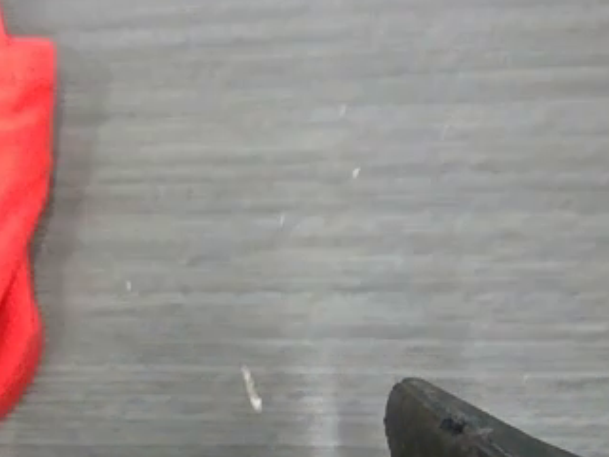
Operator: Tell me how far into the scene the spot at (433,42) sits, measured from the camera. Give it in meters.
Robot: 0.237 metres
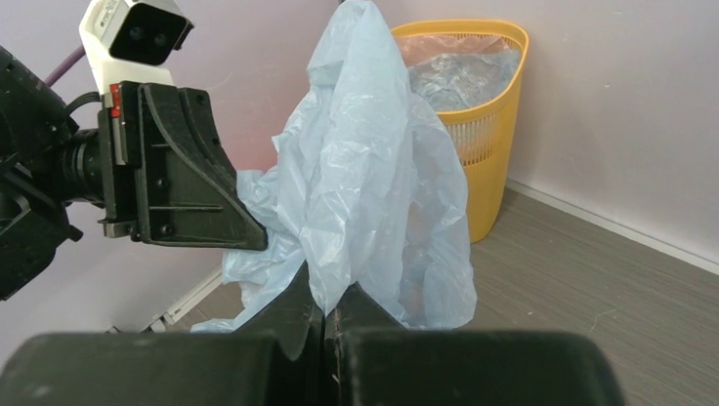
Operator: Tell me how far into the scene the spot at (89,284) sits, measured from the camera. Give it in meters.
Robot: 0.707 metres
